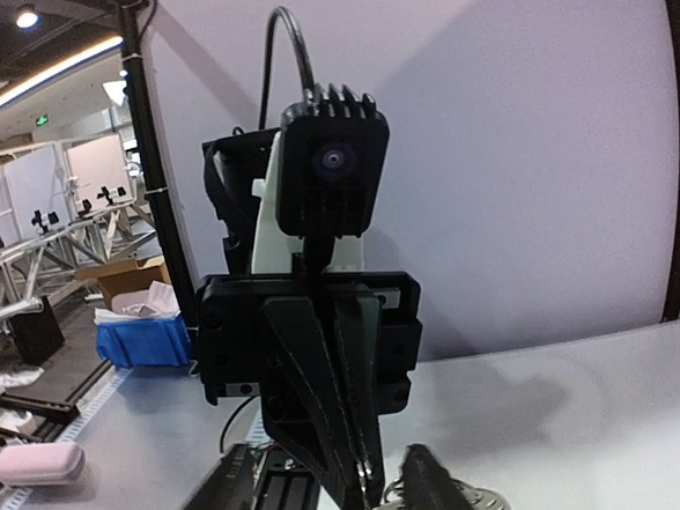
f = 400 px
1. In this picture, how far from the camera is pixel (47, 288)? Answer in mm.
approx. 3102 mm
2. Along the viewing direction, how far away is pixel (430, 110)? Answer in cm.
approx. 59.2 cm
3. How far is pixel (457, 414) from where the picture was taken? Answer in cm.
approx. 53.0 cm
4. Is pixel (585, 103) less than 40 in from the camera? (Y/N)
Y
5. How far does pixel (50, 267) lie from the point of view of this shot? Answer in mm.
approx. 3381 mm
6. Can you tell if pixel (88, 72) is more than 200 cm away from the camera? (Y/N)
Y
